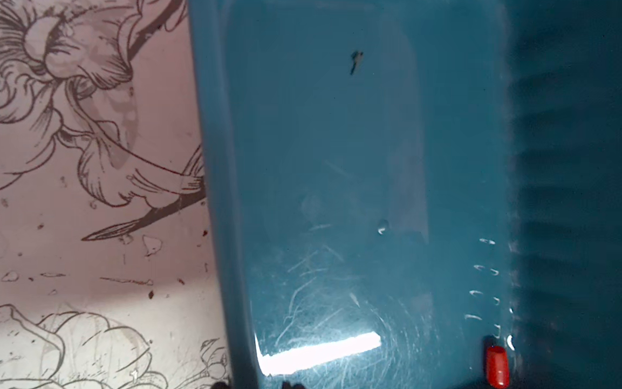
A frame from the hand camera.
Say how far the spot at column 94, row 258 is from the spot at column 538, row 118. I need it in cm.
19.2 centimeters.

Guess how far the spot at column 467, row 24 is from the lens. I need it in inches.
6.7 inches.

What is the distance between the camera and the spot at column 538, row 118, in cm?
17.6 centimeters.

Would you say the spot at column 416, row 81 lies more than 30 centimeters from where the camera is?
No.

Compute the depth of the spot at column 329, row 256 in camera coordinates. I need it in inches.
6.0 inches.

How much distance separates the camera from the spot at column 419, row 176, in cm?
16.6 centimeters.

